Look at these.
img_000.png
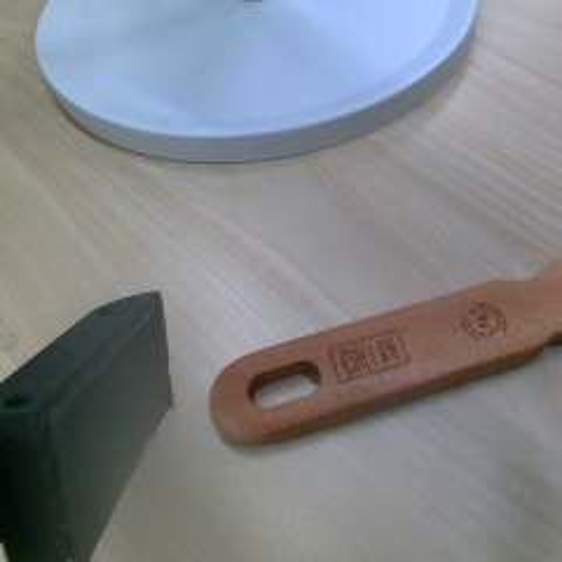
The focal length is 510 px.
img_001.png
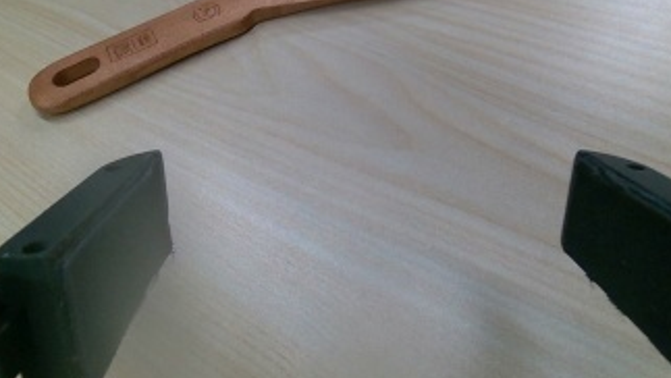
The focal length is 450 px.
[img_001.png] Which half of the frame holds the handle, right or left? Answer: left
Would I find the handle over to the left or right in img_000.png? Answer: right
